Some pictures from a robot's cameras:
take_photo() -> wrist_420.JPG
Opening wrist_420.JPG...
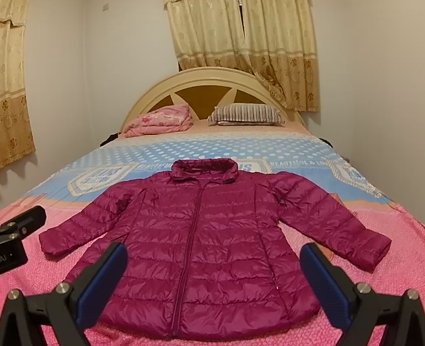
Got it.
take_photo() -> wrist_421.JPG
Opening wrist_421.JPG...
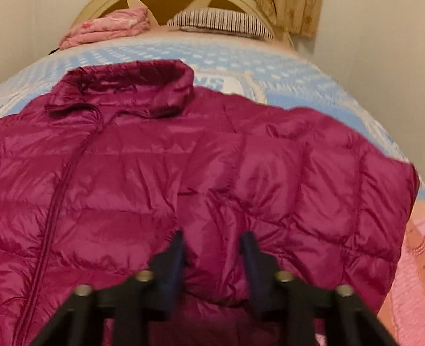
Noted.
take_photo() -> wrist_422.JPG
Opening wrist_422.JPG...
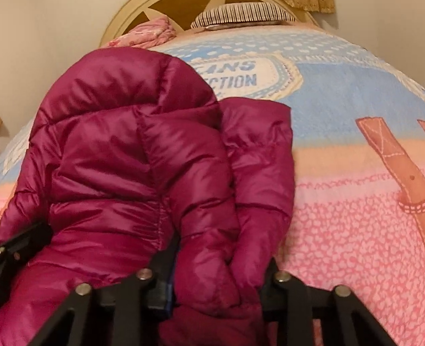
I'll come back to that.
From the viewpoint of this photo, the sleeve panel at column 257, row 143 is 13 centimetres away.
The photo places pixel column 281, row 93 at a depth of 27 centimetres.
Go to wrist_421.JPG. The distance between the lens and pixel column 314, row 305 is 6 centimetres.
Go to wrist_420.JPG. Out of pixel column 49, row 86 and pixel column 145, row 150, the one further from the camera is pixel column 49, row 86.
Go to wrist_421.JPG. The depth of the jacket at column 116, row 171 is 17 centimetres.
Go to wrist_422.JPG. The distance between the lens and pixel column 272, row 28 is 83 centimetres.
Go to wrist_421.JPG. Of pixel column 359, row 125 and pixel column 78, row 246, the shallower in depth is pixel column 78, row 246.
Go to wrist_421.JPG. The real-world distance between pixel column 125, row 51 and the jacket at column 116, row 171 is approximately 65 centimetres.
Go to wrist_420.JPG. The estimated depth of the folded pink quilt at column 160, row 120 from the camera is 161 centimetres.
